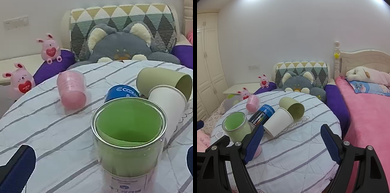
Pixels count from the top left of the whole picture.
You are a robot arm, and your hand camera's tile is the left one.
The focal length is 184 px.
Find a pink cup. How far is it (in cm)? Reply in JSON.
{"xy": [70, 90], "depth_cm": 36.4}
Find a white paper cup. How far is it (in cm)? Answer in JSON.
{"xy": [166, 103], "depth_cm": 28.2}
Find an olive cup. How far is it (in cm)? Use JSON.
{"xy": [163, 80], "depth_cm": 33.0}
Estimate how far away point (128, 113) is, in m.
0.185
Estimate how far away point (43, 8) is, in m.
1.200
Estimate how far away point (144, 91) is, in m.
0.370
